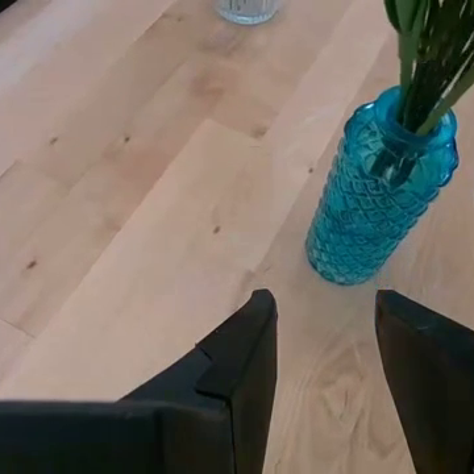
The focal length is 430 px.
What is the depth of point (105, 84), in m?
0.340
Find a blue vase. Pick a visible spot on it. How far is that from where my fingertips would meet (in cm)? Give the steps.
Where the fingertips would meet: at (323, 315), depth ≈ 11.0 cm
Blue vase: at (395, 165), depth ≈ 18.4 cm
Forward = object depth - fingertip depth = 18.4 - 11.0 = 7.4 cm
Right of the fingertips ≈ 3.8 cm
Down from the fingertips ≈ -5.2 cm
Distance = √(forward² + right² + down²) = √(7.4² + 3.8² + (-5.2)²) = 9.8 cm
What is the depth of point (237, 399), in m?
0.063
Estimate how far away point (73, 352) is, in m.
0.249
